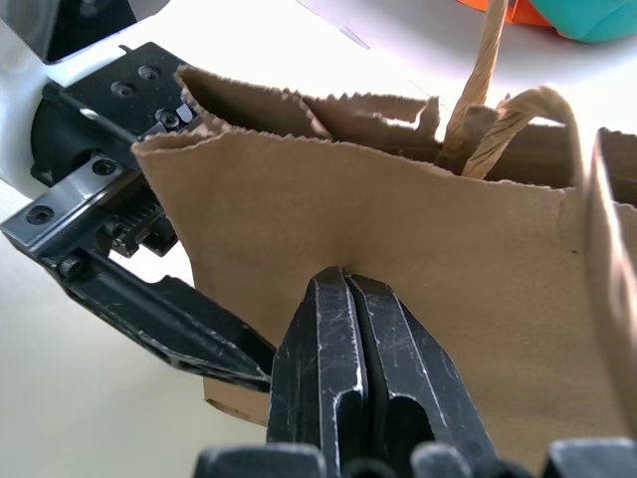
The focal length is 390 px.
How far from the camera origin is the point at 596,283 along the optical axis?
0.081 meters

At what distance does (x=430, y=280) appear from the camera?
9.6 cm

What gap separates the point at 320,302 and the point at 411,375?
24 millimetres

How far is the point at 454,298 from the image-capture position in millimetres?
97

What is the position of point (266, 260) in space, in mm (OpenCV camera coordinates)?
(-13, 6, 108)

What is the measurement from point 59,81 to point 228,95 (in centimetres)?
6.1

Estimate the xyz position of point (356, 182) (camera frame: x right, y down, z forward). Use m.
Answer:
(0.009, -0.012, 0.087)

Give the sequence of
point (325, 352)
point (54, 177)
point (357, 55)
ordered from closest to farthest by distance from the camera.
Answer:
point (325, 352), point (54, 177), point (357, 55)

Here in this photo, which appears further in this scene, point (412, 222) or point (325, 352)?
point (412, 222)

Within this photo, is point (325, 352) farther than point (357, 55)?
No

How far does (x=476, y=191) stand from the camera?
79 millimetres

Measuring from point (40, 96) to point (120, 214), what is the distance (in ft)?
0.134

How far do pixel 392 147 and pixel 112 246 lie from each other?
91mm

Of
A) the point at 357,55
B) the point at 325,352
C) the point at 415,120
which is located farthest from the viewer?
the point at 357,55

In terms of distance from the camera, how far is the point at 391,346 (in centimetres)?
6.5

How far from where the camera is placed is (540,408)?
10.9cm

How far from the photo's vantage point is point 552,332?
9.6cm

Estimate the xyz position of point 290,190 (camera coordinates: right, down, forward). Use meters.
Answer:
(-0.006, -0.011, 0.093)

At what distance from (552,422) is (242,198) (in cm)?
10.7

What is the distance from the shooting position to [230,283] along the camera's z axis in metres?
0.111

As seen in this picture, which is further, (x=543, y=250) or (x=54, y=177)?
(x=54, y=177)

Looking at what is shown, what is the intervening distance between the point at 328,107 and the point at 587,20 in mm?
339

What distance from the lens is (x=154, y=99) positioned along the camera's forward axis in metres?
0.120
